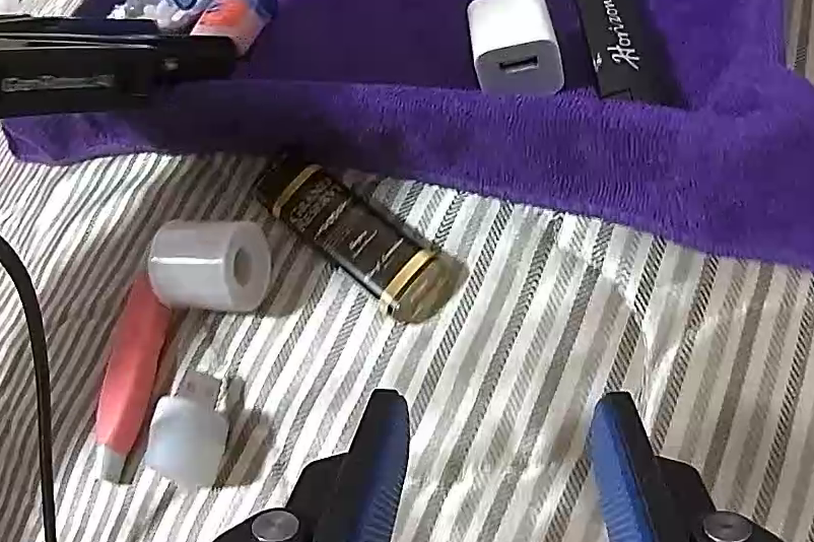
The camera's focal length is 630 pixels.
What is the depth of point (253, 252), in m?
0.189
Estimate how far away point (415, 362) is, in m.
0.175
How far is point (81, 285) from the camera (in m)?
0.214
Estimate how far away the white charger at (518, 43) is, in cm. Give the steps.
Actual size ~ 2.6 cm
Endpoints: (472, 51), (555, 37)
Size in the image = sqrt((555 - 472)**2 + (51 - 37)**2) = 84 px
Distance from the camera = focal length * actual size / size in the image = 630 * 2.6 / 84 = 19.5 cm
